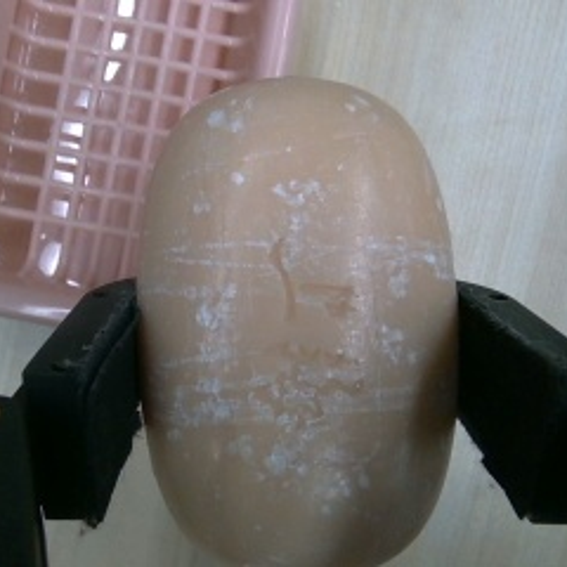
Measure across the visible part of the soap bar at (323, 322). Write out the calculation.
Physical size ≈ 5.1 cm
Edge pixels: (142, 322), (454, 322)
Size in the image = 454 − 142 = 312 px
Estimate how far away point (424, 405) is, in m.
0.080
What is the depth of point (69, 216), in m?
0.147
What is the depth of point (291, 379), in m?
0.075
